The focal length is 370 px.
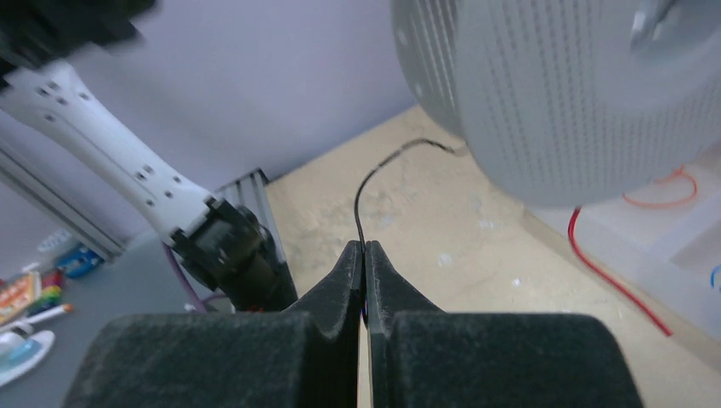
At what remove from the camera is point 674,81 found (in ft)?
0.479

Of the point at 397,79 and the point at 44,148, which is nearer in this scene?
the point at 44,148

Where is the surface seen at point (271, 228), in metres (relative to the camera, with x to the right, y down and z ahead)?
(-0.151, 0.029, 0.584)

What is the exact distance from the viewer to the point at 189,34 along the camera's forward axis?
1.788ft

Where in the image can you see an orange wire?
[664,204]

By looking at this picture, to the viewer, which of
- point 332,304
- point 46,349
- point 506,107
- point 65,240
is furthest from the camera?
point 65,240

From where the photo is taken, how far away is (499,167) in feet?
0.505

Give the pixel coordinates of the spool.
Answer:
[553, 93]

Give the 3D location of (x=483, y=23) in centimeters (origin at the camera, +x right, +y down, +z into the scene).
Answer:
(3.5, -5.7, 11.1)

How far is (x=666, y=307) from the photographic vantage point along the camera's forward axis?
1.052 feet

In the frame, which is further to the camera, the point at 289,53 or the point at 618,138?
the point at 289,53

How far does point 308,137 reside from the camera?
0.711 meters

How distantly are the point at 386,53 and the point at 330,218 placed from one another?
335mm

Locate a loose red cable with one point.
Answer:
(627,292)

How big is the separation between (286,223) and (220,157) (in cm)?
20.1

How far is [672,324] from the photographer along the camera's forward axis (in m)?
0.312

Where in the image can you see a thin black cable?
(357, 198)

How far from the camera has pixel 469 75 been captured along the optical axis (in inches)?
4.81

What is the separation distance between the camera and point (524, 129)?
0.142 m

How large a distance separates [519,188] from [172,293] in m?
0.539

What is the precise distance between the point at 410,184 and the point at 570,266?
0.244 metres
